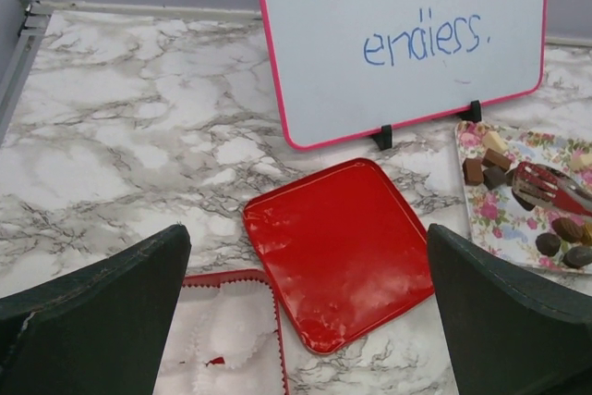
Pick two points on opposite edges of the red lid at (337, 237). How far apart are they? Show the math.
Physical span ≈ 18.6 cm
Edges: (305, 178), (384, 323)
Apparent span = √((384 − 305)² + (323 − 178)²) = 165 px
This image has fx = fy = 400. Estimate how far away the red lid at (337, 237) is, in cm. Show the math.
Depth = focal length × physical span / apparent span = 400 × 18.6 / 165 = 45.1 cm
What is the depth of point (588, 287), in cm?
47.8
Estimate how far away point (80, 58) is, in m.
0.533
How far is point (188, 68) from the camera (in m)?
0.555
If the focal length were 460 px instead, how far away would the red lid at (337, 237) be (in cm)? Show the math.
Depth = focal length × physical span / apparent span = 460 × 18.6 / 165 = 51.9 cm
